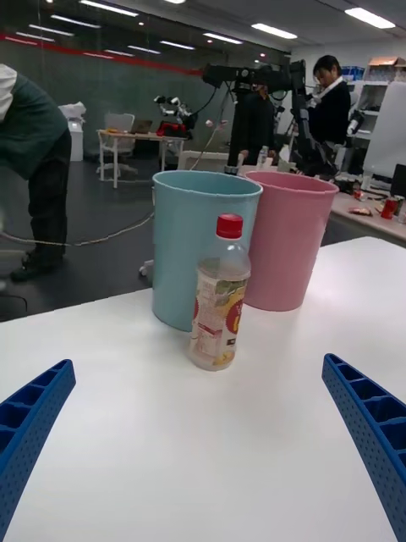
Check whether the camera can see a bottle.
yes
does pixel (124,109) sit further than 3 metres away from the lens
yes
whats closer to the camera the light blue bin or pixel (252,471)
pixel (252,471)
Where along the depth axis is the pink bin, counting from the camera? I need it in m.
0.54
So how far away from us is pixel (233,188) in this picture? I need it in m.
0.56
